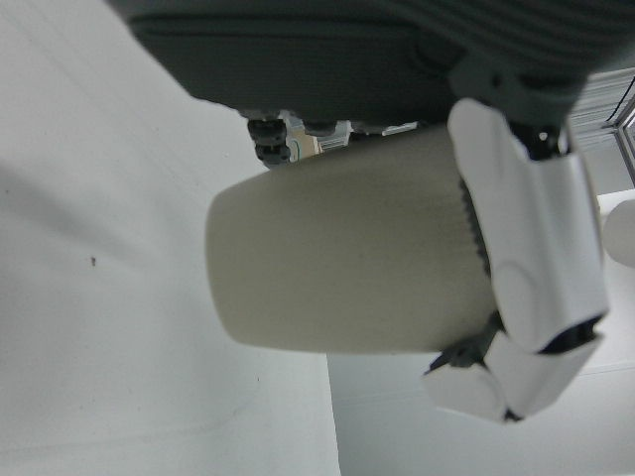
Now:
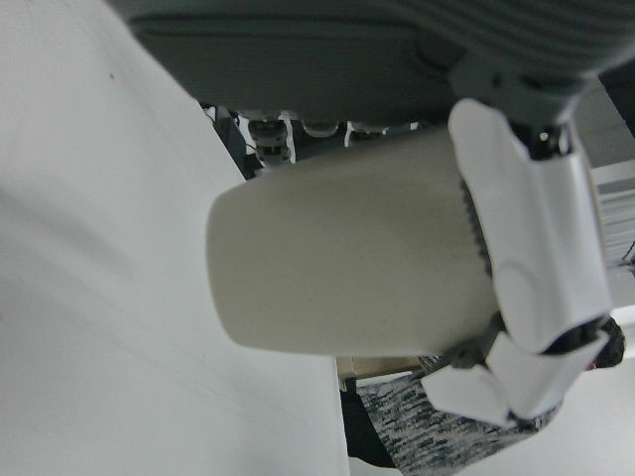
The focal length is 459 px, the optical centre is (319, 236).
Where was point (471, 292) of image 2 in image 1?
moved
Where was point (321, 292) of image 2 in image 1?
moved
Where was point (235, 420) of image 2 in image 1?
[202, 224]
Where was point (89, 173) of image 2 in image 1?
out of view
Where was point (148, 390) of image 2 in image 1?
[93, 136]
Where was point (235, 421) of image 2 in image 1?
[202, 224]
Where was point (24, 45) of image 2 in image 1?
out of view
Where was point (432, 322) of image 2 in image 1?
moved
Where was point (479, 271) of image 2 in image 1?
moved
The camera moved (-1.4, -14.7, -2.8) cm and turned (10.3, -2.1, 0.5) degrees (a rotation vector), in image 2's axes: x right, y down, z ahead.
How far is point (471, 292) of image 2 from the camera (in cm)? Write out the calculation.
Match in image 1: it moved, so can't triangulate
Depth ~ 10.7 cm
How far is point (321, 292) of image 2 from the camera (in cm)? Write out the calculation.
Match in image 1: it moved, so can't triangulate
Depth ~ 12.2 cm
